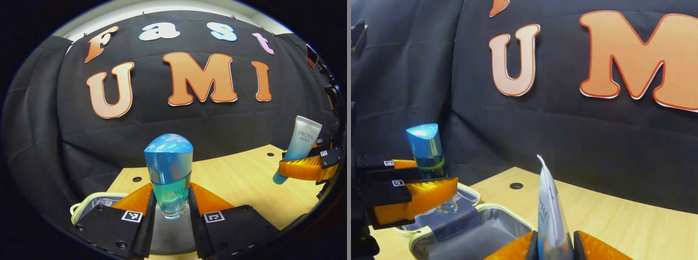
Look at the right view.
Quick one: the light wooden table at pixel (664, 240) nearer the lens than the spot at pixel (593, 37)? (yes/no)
Yes.

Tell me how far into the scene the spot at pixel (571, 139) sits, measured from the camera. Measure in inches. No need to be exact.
Roughly 24 in.

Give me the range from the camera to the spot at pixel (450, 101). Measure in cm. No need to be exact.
Roughly 97 cm.

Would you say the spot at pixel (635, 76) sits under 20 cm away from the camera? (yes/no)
No.

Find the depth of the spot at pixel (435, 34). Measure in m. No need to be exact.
Roughly 0.82 m.

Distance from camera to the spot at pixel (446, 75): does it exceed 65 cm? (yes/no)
Yes.

